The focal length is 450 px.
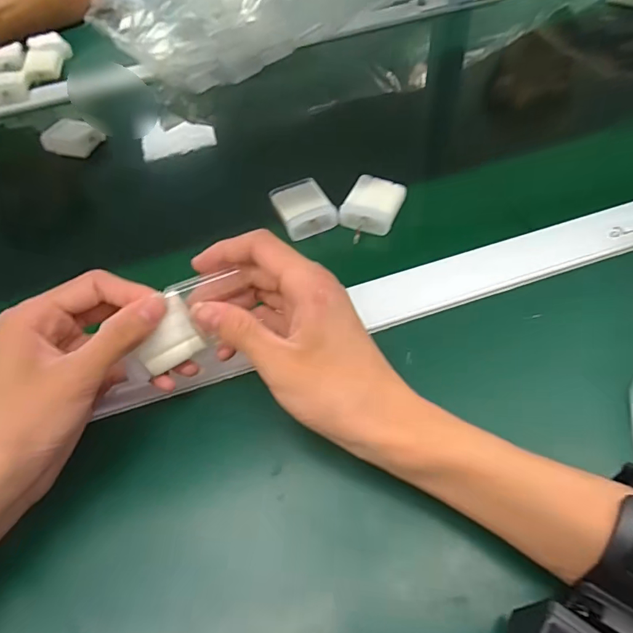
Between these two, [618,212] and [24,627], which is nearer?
[24,627]

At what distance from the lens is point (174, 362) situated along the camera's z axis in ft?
0.866

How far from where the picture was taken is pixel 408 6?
0.591 meters

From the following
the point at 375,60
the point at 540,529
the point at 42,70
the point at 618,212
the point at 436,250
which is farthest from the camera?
the point at 375,60

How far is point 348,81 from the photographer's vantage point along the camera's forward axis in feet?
2.186

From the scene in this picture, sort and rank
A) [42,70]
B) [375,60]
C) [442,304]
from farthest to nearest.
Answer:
1. [375,60]
2. [42,70]
3. [442,304]

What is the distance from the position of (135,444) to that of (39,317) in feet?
0.316

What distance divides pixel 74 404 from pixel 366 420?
146mm

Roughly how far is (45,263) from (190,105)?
0.639 meters

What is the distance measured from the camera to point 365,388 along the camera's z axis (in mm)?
216

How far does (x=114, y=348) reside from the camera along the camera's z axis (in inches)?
9.26

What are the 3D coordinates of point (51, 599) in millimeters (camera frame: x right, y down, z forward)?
(-142, 152, 240)

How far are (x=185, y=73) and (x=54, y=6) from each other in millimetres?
316

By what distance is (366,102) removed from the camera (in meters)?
0.775

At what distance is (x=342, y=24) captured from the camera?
22.04 inches

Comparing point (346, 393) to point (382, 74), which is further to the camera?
point (382, 74)

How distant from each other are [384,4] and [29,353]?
0.598 meters

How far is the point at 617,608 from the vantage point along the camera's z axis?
0.178 m

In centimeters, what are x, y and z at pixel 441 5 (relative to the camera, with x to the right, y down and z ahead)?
(16.6, -41.3, 59.4)

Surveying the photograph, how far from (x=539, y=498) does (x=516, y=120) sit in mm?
1296

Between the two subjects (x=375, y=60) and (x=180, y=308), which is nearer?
(x=180, y=308)

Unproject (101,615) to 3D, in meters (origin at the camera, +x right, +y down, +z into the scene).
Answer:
(-0.119, 0.165, 0.247)

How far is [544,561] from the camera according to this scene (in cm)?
20.0
